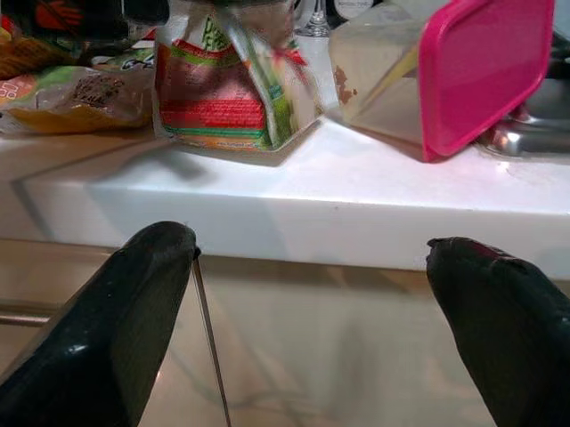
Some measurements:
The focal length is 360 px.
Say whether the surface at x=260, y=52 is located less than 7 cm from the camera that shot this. nope
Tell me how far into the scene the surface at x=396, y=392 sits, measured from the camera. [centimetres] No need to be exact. 25 cm
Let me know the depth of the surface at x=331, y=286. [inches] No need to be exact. 8 in
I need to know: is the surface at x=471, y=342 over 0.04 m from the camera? yep
